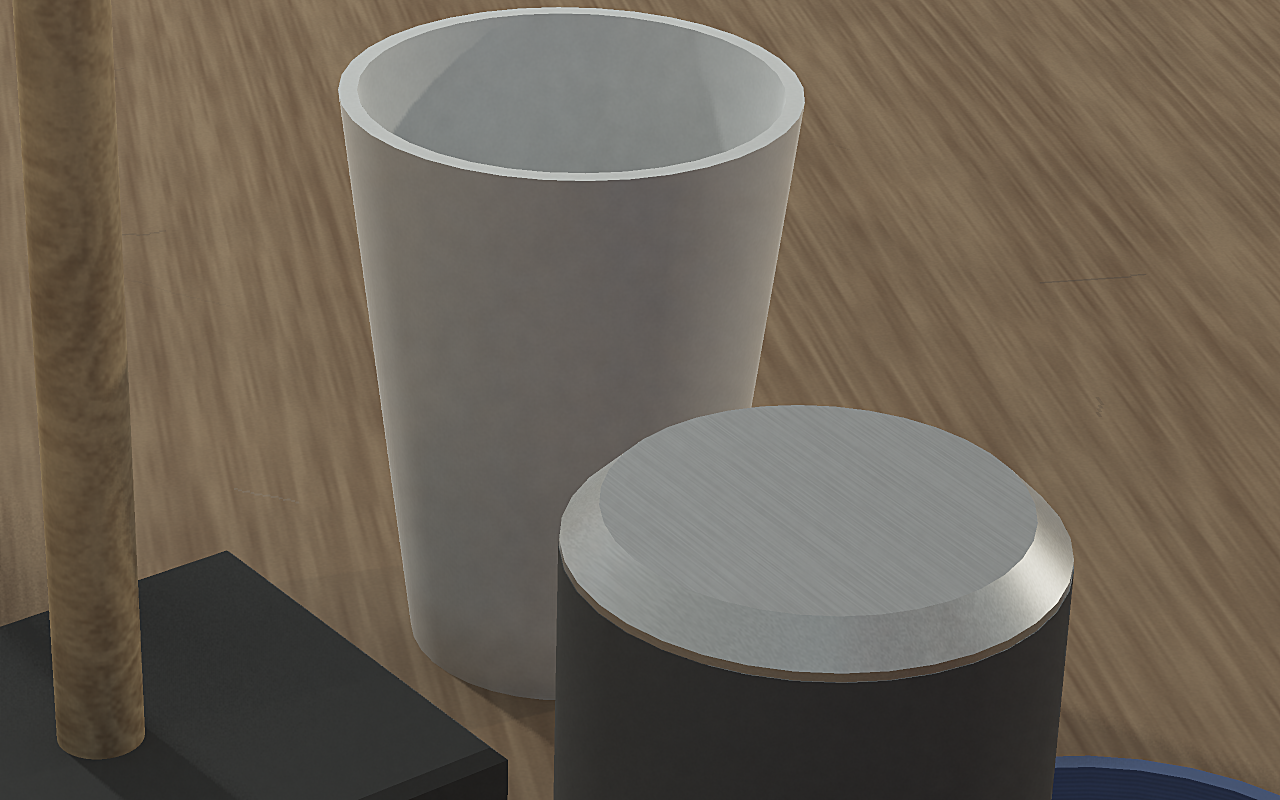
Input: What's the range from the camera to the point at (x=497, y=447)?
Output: 538mm.
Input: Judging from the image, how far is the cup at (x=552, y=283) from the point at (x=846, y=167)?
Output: 261mm.
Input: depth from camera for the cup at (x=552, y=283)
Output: 519mm.
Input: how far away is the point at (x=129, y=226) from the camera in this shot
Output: 731mm.
